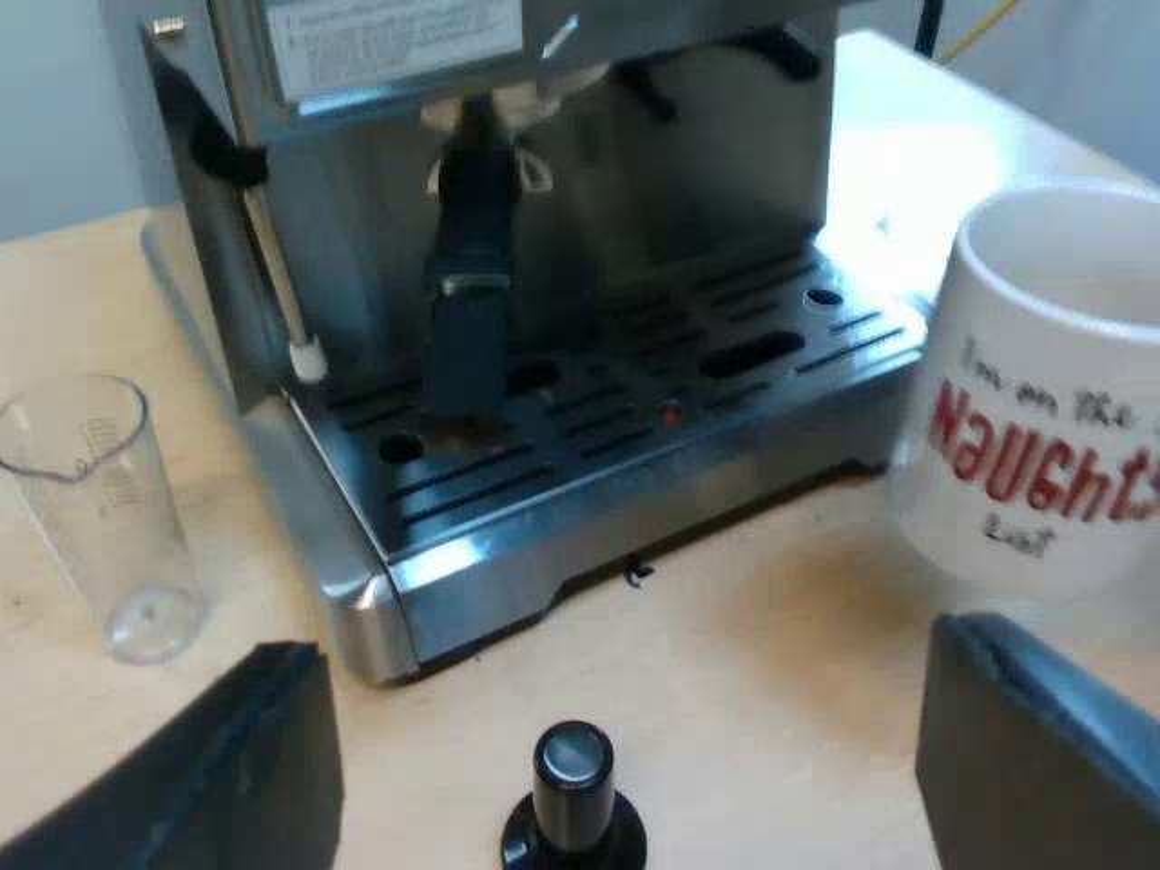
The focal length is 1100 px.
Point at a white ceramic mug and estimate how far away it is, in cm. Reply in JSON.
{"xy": [1024, 475], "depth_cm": 30.1}
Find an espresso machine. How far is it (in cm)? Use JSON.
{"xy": [533, 327], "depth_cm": 50.9}
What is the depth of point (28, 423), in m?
0.381
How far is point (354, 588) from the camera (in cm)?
39.7
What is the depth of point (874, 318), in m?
0.518
